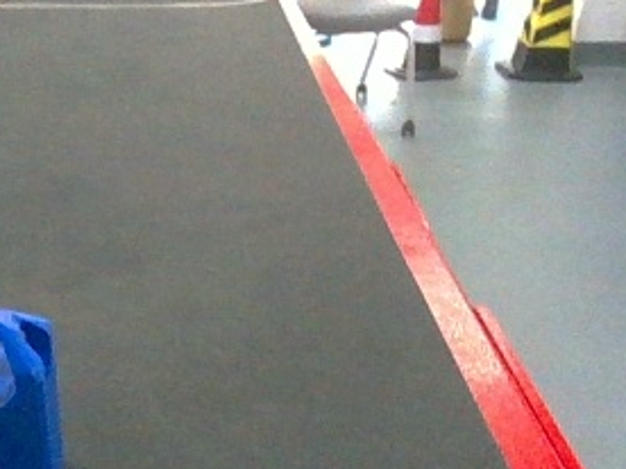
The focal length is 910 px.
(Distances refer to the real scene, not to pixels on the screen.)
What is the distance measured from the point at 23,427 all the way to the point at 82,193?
1.381ft

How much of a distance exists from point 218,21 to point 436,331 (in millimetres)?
898

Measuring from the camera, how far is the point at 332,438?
46.3cm

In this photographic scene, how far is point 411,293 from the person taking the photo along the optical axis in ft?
2.059

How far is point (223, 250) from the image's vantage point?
673mm

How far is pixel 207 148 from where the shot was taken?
34.53 inches

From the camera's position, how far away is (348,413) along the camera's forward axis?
486mm

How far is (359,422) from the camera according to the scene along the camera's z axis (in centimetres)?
47.8

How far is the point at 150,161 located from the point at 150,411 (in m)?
0.406

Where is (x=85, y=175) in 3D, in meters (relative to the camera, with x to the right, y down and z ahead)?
(-0.202, -0.053, 0.797)

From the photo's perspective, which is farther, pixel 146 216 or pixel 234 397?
pixel 146 216

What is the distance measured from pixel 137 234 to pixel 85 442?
0.892 feet

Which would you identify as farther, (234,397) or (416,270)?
(416,270)

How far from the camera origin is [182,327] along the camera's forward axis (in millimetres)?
560

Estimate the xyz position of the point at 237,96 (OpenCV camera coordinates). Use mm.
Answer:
(-87, -153, 1033)

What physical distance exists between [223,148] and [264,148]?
0.039 meters

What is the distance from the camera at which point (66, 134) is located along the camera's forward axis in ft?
2.920

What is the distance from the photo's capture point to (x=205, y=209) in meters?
0.742

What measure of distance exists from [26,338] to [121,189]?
0.407m

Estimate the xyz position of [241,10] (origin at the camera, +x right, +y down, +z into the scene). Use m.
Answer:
(-0.114, -0.342, 1.440)
